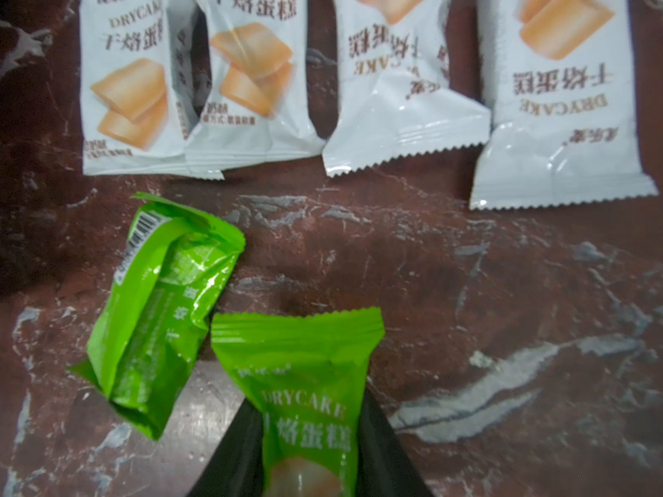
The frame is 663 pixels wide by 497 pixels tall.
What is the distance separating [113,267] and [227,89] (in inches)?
3.41

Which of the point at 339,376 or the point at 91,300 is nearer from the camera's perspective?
the point at 339,376

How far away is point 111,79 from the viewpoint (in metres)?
0.094

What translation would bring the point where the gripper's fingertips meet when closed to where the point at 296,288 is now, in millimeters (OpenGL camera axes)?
(-6, 34, -17)

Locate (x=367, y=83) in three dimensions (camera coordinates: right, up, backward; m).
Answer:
(0.012, 0.051, -0.094)

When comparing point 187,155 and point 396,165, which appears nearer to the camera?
point 187,155

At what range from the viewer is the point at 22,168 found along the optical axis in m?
0.114

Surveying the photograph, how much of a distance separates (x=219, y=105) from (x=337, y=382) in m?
0.089

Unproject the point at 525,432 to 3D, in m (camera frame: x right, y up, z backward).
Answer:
(0.072, -0.064, -0.112)

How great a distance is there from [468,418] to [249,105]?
13.2 cm

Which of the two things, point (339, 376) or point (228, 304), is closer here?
point (339, 376)

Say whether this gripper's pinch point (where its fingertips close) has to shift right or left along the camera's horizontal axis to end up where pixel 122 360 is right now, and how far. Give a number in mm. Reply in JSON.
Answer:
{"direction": "left", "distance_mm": 59}

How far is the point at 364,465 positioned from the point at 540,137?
11.2 cm

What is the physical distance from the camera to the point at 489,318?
0.113 metres

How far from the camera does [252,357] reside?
0.081m

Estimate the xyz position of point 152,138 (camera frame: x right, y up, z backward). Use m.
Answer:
(-0.065, 0.037, -0.096)

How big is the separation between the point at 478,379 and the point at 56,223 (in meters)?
0.187

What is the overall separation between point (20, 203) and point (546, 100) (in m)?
0.216

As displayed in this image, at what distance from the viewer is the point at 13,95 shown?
11.5 cm

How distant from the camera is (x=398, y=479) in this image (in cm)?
6.2

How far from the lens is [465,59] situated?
11.7cm

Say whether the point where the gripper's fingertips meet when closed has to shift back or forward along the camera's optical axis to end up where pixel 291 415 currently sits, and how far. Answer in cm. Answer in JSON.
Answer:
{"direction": "back", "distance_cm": 1.8}

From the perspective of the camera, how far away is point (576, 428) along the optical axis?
0.112 m

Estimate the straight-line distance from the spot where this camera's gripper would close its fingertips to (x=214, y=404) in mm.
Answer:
45

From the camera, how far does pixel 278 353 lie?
81 mm
